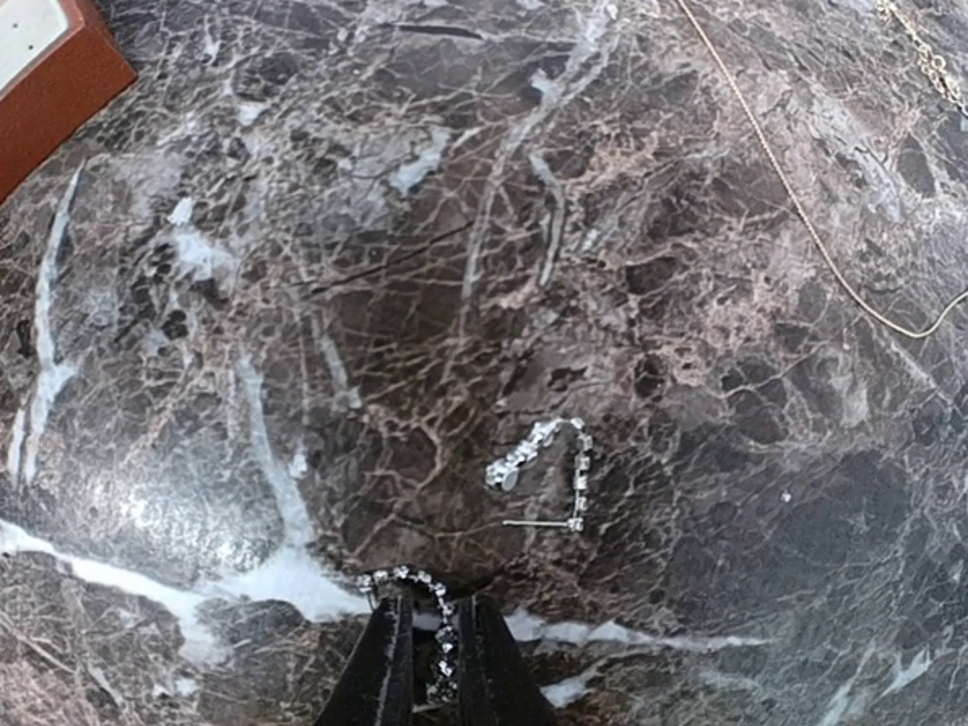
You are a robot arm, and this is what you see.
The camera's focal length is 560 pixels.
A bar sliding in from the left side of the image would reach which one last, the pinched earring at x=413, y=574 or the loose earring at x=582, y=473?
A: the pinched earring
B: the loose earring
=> B
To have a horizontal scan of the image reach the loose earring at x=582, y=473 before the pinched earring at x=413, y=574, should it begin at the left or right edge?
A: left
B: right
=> B
